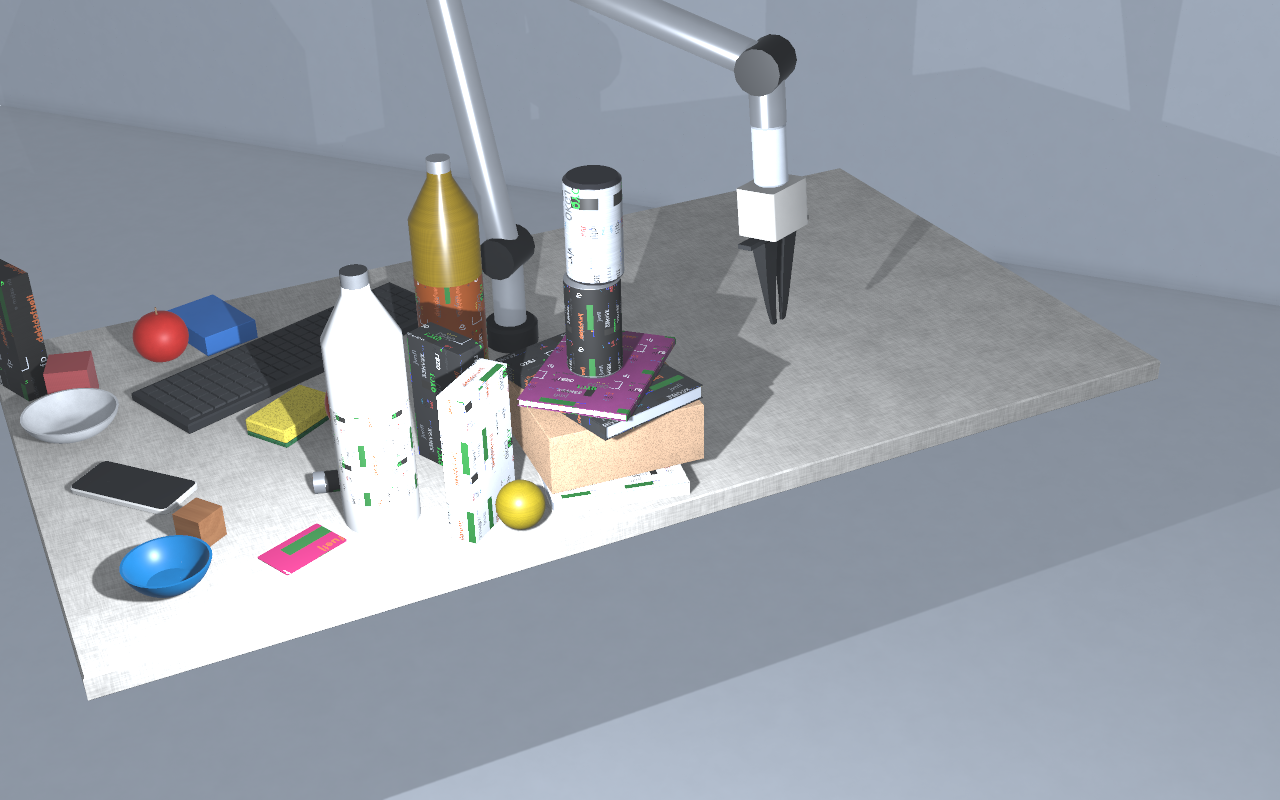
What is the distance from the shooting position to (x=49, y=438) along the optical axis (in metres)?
1.95

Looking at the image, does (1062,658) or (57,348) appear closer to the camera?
(57,348)

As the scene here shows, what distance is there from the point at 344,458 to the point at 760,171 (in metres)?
0.60

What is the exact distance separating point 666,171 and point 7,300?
3.08 m

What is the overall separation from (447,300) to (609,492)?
0.36 m

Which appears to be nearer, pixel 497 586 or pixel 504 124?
pixel 497 586

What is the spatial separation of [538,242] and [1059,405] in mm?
858

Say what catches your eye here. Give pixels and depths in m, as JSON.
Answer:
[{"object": "box", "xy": [475, 447], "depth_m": 1.729}, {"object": "bottle", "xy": [447, 255], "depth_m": 1.974}]

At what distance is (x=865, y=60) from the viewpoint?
4466 millimetres

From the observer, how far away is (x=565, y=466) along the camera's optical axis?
181.6 centimetres

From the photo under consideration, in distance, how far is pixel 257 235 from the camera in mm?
4855

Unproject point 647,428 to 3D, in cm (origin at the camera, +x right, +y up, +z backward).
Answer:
(0.9, -3.3, -183.6)

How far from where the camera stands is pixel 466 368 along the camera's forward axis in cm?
182.6

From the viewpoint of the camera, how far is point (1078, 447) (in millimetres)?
3704

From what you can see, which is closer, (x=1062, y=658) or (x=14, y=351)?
(x=14, y=351)

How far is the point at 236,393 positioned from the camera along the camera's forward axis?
2.05 metres

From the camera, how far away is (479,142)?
2.04 m

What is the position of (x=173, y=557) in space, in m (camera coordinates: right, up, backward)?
(-0.514, -0.173, -1.748)
